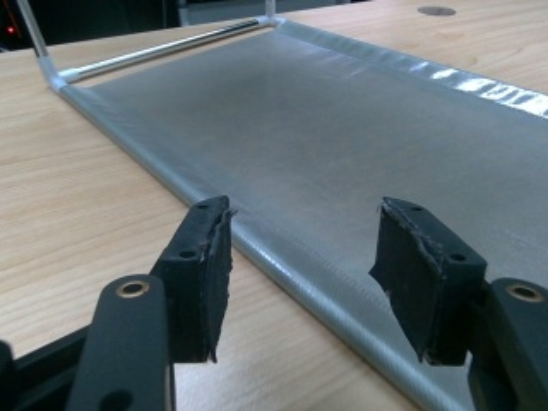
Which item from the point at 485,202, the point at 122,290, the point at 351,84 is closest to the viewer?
the point at 122,290

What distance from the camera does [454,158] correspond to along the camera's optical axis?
24.3cm

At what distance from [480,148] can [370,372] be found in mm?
183

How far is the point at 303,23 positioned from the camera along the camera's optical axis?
1.549 feet

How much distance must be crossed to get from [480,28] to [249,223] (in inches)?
16.74

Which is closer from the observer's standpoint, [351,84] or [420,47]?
[351,84]

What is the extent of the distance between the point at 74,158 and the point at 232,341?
0.577ft

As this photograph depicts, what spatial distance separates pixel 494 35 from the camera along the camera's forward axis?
426 millimetres

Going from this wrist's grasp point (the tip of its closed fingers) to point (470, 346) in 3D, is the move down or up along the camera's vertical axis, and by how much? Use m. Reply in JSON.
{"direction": "down", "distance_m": 0.021}

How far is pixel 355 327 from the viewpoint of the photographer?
0.149m

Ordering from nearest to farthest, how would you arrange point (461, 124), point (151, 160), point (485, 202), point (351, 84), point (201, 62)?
1. point (485, 202)
2. point (151, 160)
3. point (461, 124)
4. point (351, 84)
5. point (201, 62)

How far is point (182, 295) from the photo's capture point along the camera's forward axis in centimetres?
7.3

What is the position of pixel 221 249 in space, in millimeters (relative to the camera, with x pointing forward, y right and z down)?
(90, -13, 11)

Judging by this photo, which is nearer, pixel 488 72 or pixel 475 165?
pixel 475 165

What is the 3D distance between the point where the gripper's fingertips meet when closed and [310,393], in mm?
63

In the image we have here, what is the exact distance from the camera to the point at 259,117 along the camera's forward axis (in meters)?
0.286

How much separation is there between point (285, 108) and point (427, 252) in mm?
234

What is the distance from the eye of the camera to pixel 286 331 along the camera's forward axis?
0.152 m

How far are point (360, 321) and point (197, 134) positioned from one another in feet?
0.581

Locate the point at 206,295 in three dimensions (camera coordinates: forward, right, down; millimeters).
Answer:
(74, -14, 18)

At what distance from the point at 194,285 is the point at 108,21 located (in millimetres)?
1604

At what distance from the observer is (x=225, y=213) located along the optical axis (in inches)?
3.81

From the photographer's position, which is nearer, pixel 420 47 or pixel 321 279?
pixel 321 279

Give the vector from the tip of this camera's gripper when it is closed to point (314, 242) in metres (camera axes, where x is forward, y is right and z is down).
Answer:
(0.075, 0.012, 0.011)

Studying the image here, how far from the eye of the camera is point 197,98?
310mm

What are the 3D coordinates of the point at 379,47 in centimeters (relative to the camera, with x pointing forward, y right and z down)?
(37.4, 10.6, -15.9)

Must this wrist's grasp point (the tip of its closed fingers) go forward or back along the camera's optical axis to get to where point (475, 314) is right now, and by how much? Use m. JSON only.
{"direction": "back", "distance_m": 0.041}
